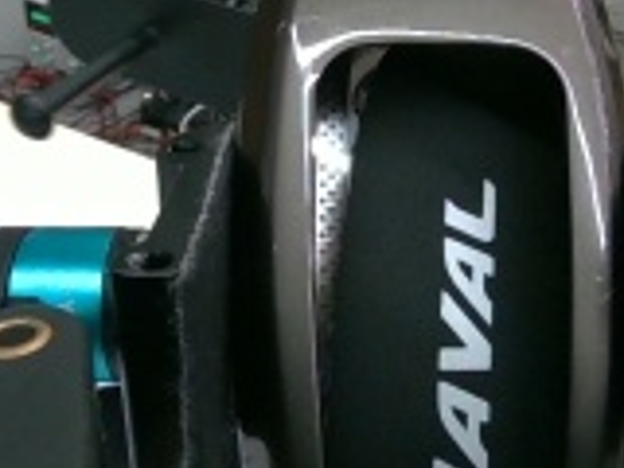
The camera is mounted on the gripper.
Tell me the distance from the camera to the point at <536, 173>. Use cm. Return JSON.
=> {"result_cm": 7.8}
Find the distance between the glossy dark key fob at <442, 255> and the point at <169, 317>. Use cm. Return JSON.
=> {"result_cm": 2.6}
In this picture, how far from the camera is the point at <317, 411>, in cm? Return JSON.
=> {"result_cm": 7.6}
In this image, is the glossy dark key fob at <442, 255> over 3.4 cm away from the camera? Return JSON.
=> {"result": true}
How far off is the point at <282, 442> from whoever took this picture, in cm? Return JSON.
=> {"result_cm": 7.8}
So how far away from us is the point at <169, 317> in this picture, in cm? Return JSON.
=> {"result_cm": 6.6}
